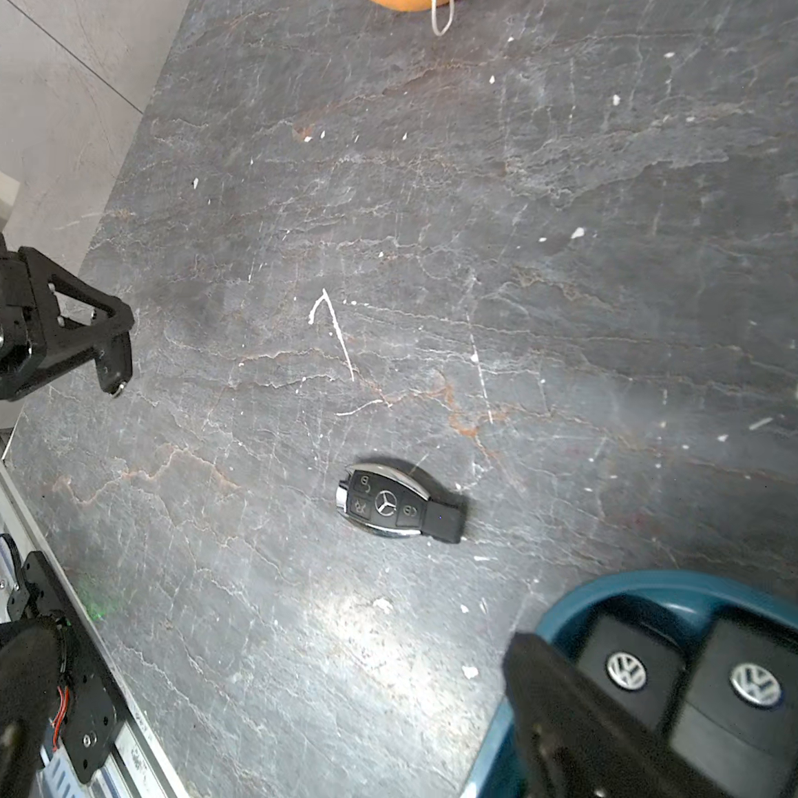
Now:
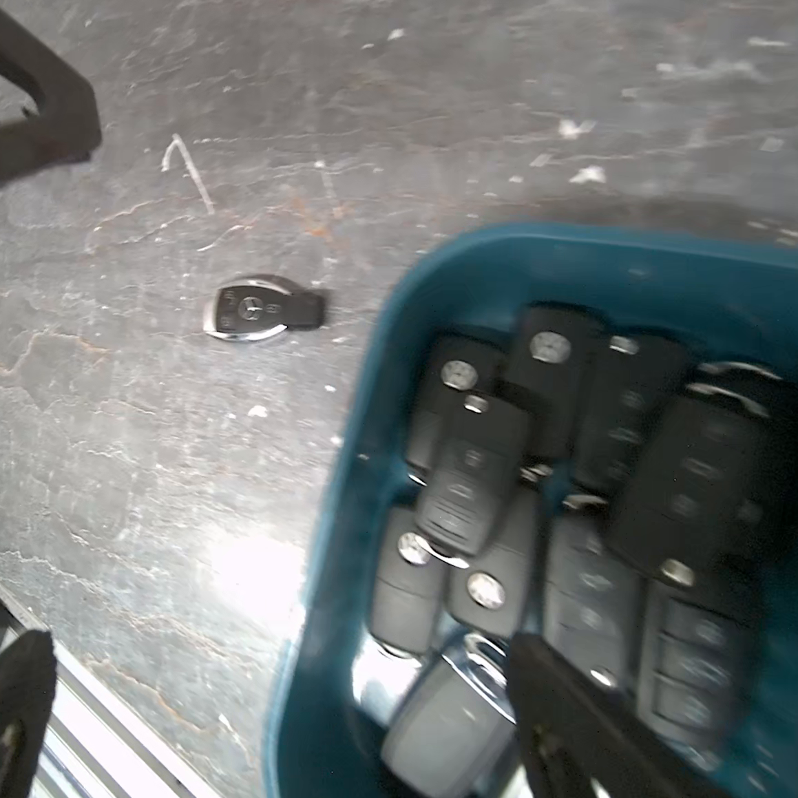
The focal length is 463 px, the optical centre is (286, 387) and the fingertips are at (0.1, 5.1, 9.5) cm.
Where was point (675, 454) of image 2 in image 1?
out of view
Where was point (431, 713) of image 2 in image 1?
out of view
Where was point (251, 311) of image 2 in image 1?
[387, 507]
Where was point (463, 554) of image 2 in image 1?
out of view
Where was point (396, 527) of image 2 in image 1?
out of view
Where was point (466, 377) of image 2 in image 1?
[638, 678]
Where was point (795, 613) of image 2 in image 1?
out of view
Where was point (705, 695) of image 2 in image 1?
out of view
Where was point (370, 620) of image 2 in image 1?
out of view
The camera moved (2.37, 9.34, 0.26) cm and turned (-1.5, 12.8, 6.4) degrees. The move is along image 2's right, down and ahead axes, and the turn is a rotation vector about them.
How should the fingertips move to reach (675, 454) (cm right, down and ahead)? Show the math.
Same point in image 1: out of view, so can't triangulate
Depth ≈ 16.6 cm
Right of the camera ≈ 14.0 cm
Down from the camera ≈ 2.2 cm
From the fingertips = (right, down, depth) − fingertips = (14.0, 2.2, 16.6) − (0.1, 5.1, 9.5) = (13.9, -2.9, 7.1) cm
Between the fingers? no
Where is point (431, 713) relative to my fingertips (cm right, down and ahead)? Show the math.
Same point in image 1: out of view, so can't triangulate
Depth ≈ 20.6 cm
Right of the camera ≈ 6.5 cm
Down from the camera ≈ 13.6 cm
From the fingertips = (right, down, depth) − fingertips = (6.5, 13.6, 20.6) − (0.1, 5.1, 9.5) = (6.4, 8.5, 11.1) cm
Between the fingers? no
